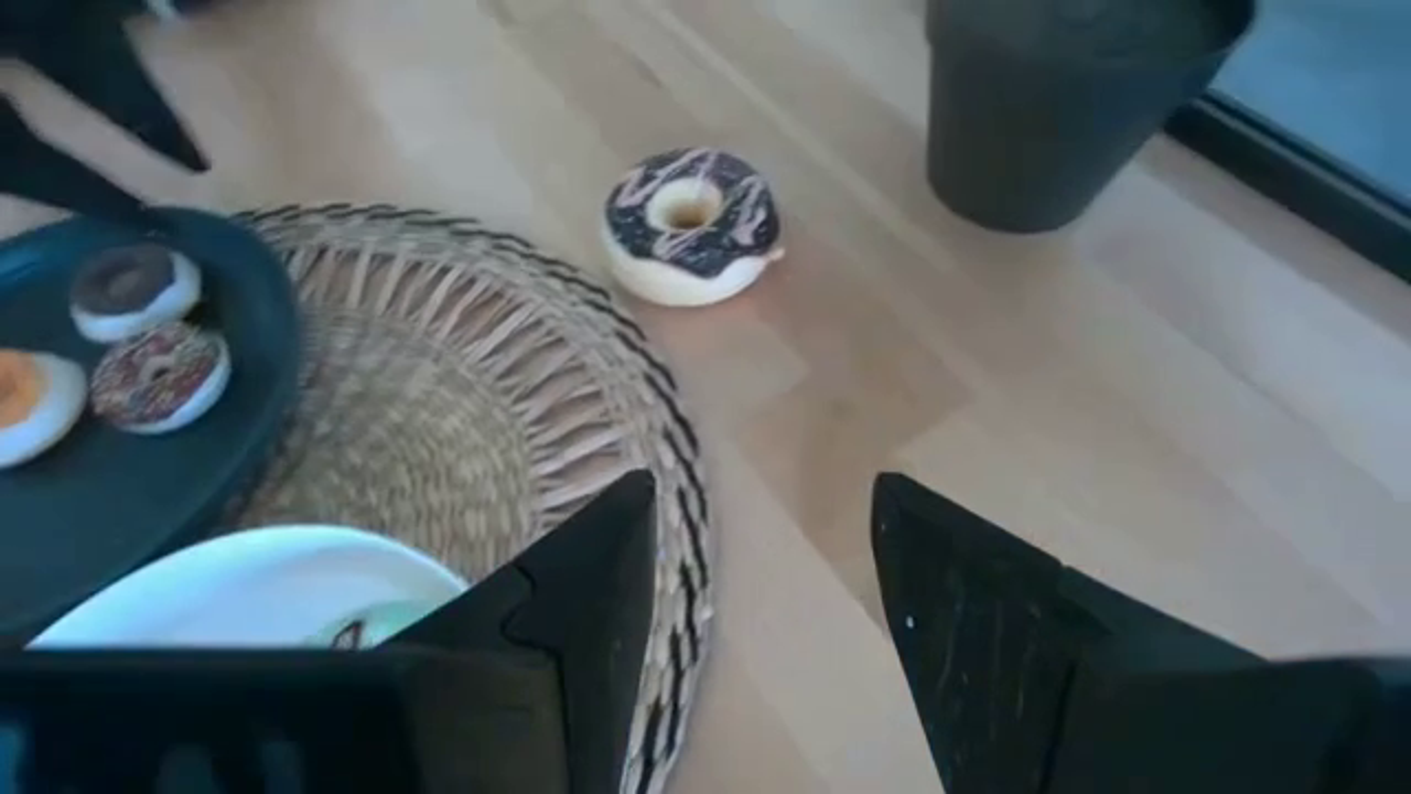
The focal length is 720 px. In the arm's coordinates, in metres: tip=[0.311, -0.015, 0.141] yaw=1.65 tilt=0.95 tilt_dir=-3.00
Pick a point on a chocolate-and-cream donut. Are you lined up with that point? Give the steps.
Chocolate-and-cream donut: at (688, 221)
Going straight down, the gripper lands at: (774, 706)
Error right in the image ≈ -0.028 m
Error up in the image ≈ 0.198 m
Image right, in the arm's axes = (cos(yaw), sin(yaw)) = (cos(1.65), sin(1.65)) = (-0.079, 0.997)
Image up, in the arm's axes = (-sin(yaw), cos(yaw)) = (-0.997, -0.079)
Move = error right · image right + error up · image up = -0.028 · (-0.079, 0.997) + 0.198 · (-0.997, -0.079) = (-0.195, -0.044) m
New position = tip + move = (0.311, -0.015) + (-0.195, -0.044) = (0.116, -0.059) m
Length of the move = √((-0.195)² + (-0.044)²) = 0.200 m
Lined up (within 0.02 m)? 0.200 ≥ 0.02, so no
